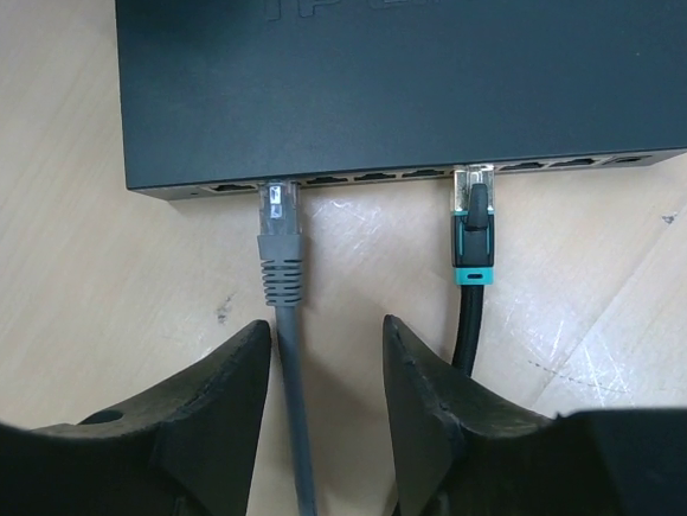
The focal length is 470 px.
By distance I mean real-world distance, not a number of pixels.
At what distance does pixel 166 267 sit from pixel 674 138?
0.154 metres

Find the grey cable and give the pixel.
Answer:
[295,456]

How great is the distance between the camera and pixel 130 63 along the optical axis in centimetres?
13.2

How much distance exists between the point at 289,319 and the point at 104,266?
0.068m

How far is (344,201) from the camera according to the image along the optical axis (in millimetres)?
152

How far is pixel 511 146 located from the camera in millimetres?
124

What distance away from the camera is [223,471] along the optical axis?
3.34 inches

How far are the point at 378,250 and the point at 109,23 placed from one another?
4.71 inches

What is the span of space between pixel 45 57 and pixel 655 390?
22.9 cm

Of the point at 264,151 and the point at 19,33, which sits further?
the point at 19,33

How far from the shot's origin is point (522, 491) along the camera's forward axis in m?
0.039

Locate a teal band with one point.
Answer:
[474,275]

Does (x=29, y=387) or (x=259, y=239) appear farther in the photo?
(x=29, y=387)

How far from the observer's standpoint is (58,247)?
160mm

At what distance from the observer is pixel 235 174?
13.0 cm

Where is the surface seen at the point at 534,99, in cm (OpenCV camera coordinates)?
(5.0, -4.2, 12.4)

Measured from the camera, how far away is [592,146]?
4.84 inches

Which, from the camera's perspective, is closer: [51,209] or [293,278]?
[293,278]

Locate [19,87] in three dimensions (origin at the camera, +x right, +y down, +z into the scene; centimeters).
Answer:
(-11.2, -5.9, 16.2)
